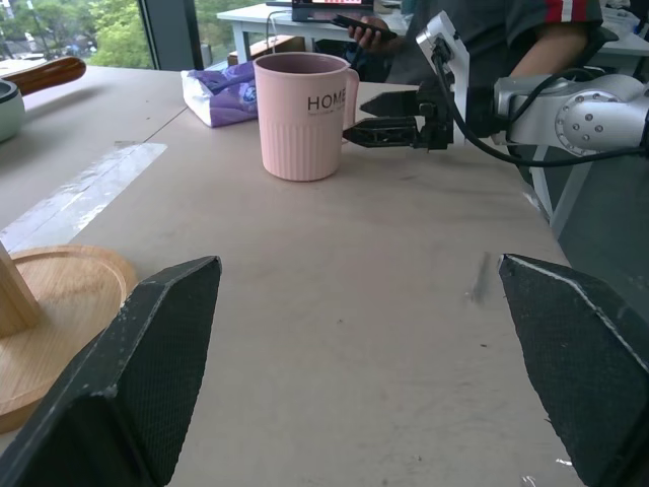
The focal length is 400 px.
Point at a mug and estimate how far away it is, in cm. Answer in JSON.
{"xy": [303, 117], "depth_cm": 34.8}
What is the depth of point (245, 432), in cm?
19.0
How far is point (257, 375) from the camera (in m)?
0.215
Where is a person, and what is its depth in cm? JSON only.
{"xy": [486, 29], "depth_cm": 79.3}
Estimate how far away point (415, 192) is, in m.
0.367
